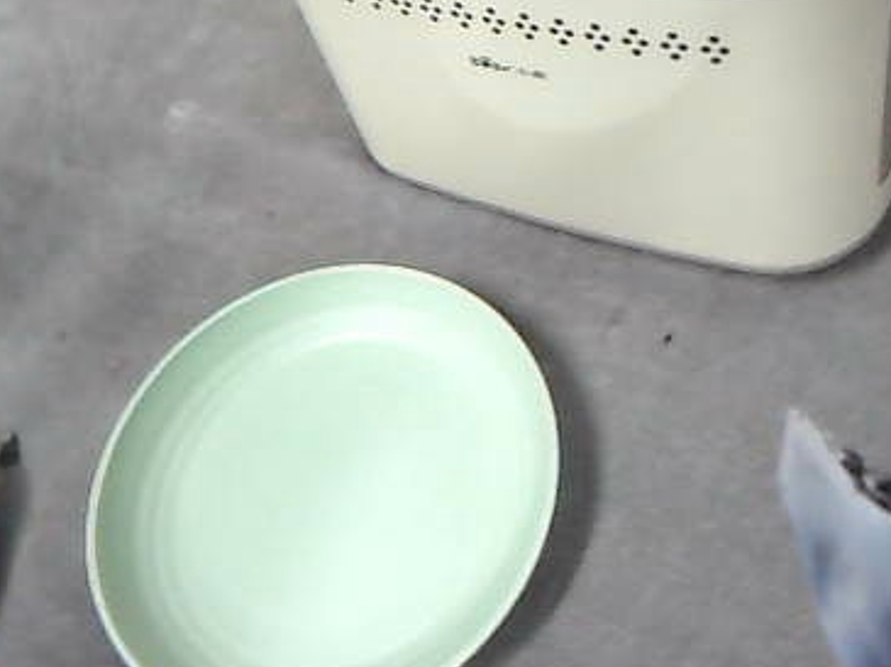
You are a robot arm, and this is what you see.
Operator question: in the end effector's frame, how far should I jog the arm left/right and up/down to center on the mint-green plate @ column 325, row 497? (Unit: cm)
Go 3.8 cm to the left and 19.0 cm down.
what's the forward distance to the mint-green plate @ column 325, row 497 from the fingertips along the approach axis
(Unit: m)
Something like 0.276 m.
